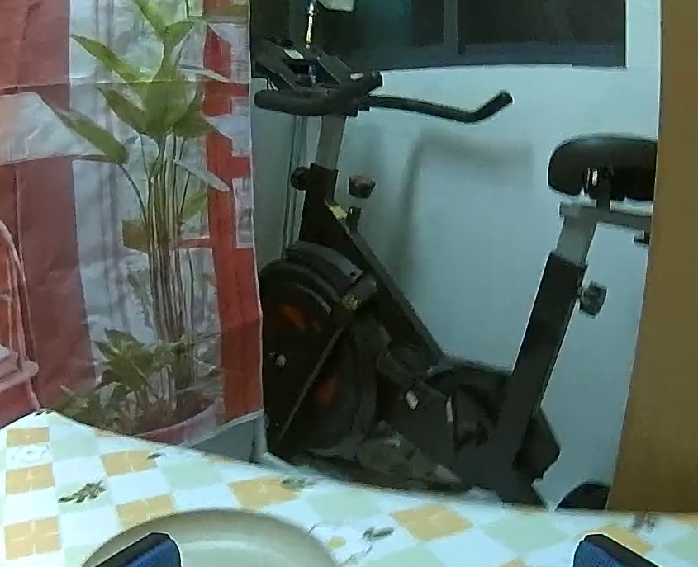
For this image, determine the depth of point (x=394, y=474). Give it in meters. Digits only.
1.390
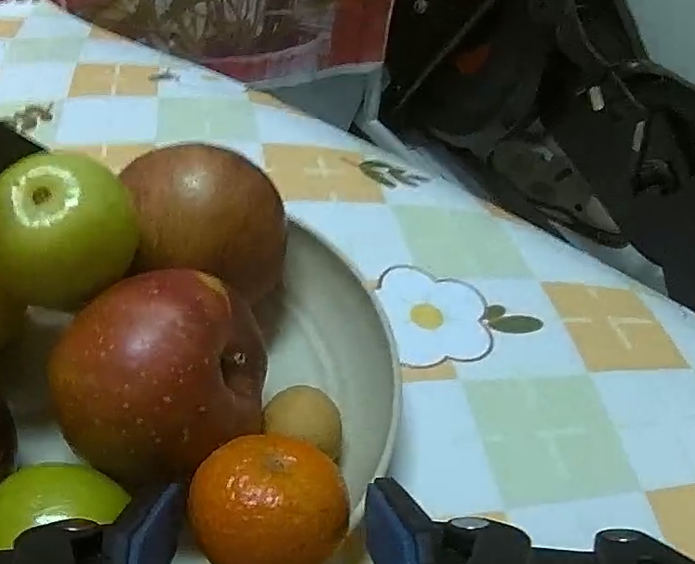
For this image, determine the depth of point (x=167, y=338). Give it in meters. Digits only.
0.165
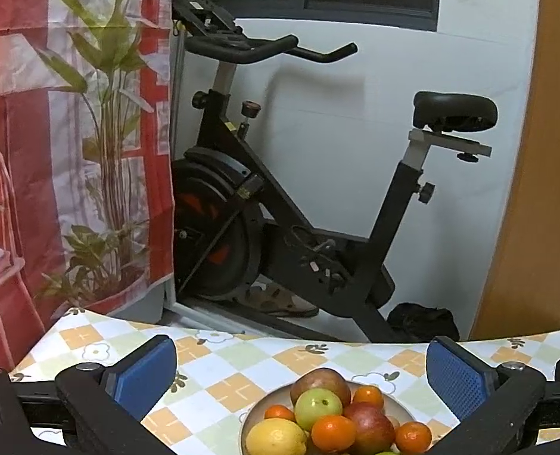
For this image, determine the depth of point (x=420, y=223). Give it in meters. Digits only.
1.344
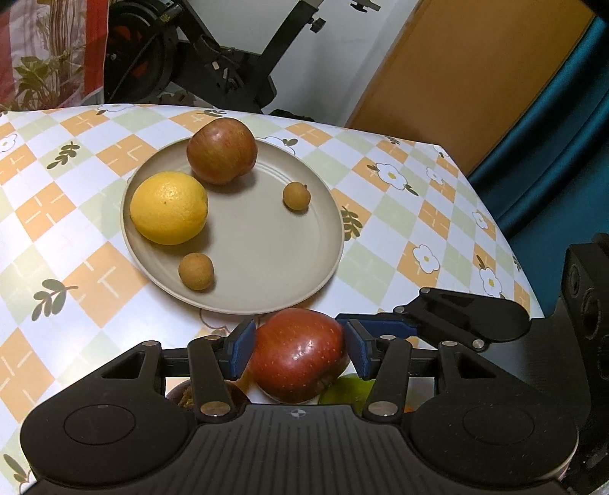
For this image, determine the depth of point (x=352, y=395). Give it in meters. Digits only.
0.157
